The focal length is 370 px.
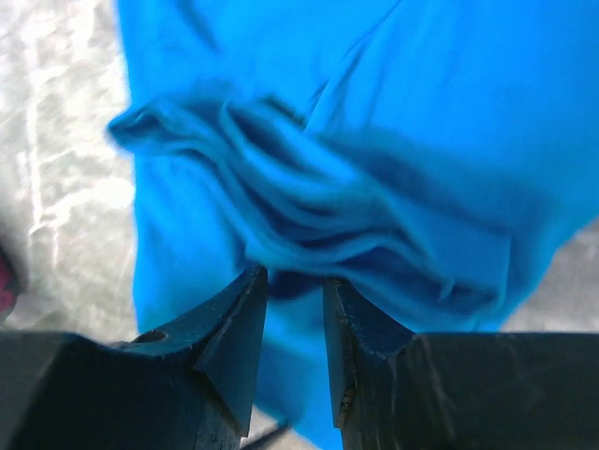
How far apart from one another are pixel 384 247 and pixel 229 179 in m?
0.07

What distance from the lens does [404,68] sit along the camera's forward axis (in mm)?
121

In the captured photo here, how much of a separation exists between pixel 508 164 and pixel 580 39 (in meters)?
0.04

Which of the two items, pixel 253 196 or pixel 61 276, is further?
pixel 61 276

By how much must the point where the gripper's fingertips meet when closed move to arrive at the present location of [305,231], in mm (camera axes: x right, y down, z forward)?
(5, -15, 0)

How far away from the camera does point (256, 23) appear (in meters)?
0.14

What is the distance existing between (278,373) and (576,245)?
0.15 m

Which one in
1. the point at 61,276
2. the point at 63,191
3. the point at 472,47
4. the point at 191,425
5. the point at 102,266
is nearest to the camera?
the point at 191,425

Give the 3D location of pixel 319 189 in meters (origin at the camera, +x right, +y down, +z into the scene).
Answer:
(0.005, -0.013, 0.142)

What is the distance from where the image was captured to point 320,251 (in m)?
0.15

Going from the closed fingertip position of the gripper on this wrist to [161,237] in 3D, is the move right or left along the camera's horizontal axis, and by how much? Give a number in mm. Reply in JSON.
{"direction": "left", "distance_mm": 67}

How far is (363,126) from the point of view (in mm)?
134

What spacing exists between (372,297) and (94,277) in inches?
9.50

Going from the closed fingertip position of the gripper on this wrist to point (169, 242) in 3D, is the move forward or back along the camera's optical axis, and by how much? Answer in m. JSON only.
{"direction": "forward", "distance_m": 0.031}

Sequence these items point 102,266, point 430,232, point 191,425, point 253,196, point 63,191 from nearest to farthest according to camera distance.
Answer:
1. point 191,425
2. point 430,232
3. point 253,196
4. point 63,191
5. point 102,266

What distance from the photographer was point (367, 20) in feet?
0.39

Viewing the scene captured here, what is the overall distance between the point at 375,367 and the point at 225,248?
12.8cm

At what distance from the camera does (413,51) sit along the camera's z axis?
118 millimetres

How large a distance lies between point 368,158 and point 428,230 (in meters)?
0.03

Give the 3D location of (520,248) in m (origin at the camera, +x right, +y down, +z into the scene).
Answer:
(0.076, 0.009, 0.129)

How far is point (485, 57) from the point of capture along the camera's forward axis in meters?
0.11

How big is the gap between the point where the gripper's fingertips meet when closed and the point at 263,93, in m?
0.07

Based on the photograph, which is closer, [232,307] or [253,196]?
[232,307]

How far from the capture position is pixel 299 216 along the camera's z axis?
14.8 cm

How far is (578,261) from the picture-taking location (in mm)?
127

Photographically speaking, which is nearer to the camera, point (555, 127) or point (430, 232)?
point (555, 127)

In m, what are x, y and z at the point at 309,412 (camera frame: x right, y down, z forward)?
(0.001, 0.102, 0.196)
